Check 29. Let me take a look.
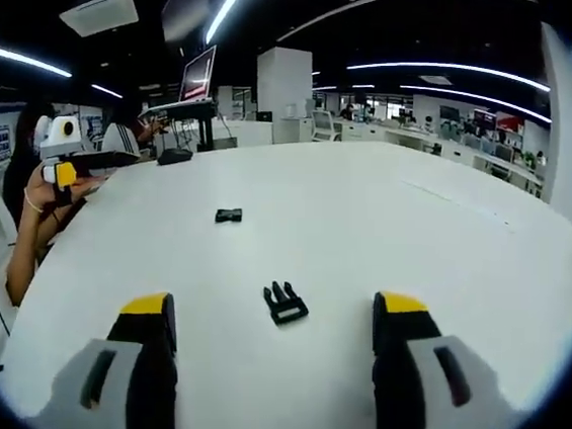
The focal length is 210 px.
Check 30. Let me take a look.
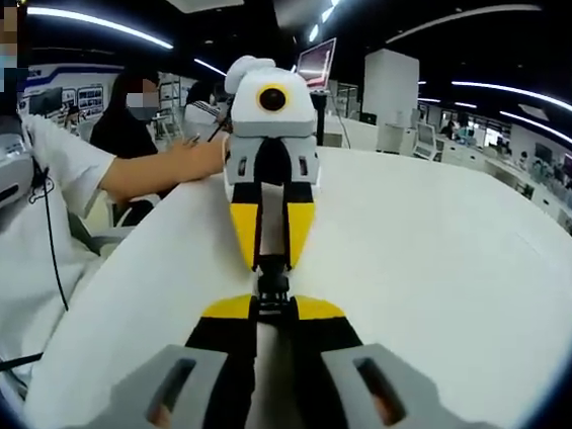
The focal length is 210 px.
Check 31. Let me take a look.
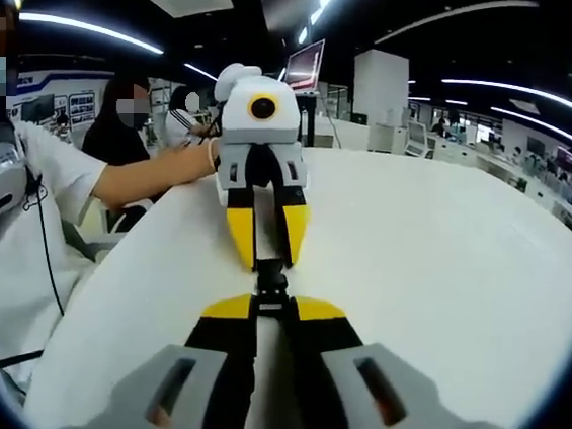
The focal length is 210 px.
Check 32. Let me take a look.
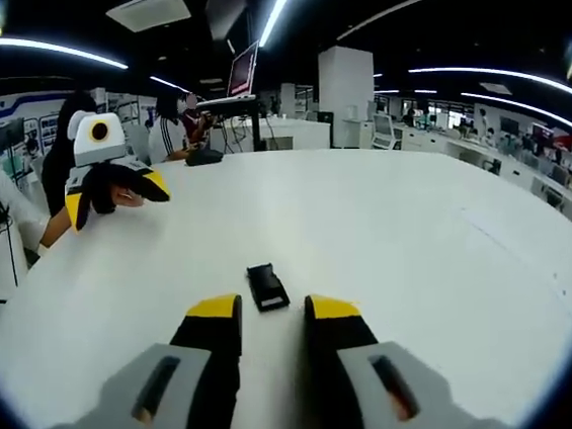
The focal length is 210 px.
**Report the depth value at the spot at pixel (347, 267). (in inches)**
6.5 inches.

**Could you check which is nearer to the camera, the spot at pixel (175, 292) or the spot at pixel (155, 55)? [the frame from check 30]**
The spot at pixel (175, 292).

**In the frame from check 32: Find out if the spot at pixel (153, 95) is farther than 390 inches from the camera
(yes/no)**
No.

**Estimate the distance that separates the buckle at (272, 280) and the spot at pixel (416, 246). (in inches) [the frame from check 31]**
6.0 inches.

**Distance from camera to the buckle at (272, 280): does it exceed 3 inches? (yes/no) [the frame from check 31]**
Yes.

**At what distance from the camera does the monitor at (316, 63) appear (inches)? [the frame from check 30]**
30.7 inches.

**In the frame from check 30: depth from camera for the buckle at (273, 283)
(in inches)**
5.4 inches.

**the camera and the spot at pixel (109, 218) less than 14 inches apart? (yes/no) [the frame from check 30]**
No.

